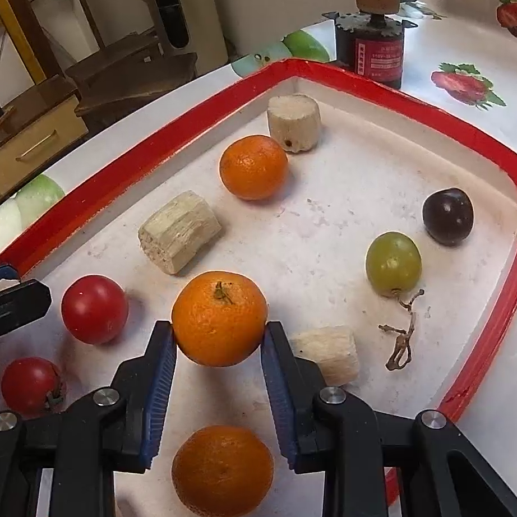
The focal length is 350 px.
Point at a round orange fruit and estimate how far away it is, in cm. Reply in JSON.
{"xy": [255, 161], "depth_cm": 17.0}
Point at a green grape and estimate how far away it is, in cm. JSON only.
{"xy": [392, 257], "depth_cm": 12.9}
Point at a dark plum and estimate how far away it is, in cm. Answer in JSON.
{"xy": [448, 214], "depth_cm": 13.6}
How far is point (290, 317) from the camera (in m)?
0.147
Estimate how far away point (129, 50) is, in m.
1.231
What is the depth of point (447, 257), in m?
0.144
